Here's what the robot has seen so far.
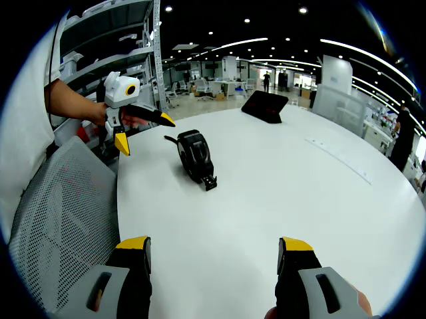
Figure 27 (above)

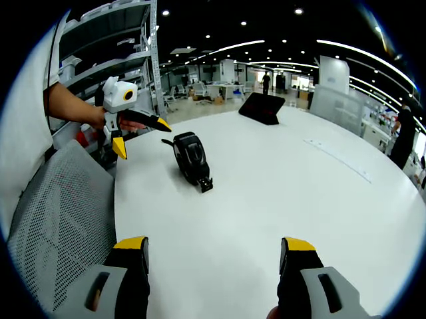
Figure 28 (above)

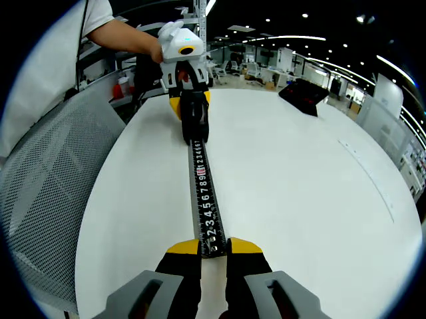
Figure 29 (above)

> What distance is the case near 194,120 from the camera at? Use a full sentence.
The case near 194,120 sits 0.21 metres from the camera.
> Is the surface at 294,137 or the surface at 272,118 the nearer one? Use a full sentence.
Checking the surface at 294,137 against the surface at 272,118, the one with less depth is the surface at 294,137.
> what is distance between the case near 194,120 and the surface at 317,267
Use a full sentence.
The case near 194,120 and the surface at 317,267 sit about 0.26 metres from each other.
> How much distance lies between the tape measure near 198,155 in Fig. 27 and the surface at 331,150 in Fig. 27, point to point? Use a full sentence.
The distance of the tape measure near 198,155 in Fig. 27 from the surface at 331,150 in Fig. 27 is about 0.44 metres.
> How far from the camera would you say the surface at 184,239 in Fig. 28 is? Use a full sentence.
The surface at 184,239 in Fig. 28 sits 0.18 metres from the camera.
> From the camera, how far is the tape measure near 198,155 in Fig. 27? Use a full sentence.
From where the picture was taken, the tape measure near 198,155 in Fig. 27 is about 0.24 metres away.
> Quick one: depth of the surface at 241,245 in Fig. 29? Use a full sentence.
The depth at the surface at 241,245 in Fig. 29 is 0.09 metres.
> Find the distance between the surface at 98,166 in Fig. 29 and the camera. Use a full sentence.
From the lens, the surface at 98,166 in Fig. 29 is about 0.22 metres away.
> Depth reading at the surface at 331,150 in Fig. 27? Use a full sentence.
The distance between the camera and the surface at 331,150 in Fig. 27 comes out to 0.35 metres.
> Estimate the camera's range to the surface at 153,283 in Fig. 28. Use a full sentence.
The surface at 153,283 in Fig. 28 is at a depth of 0.12 metres.
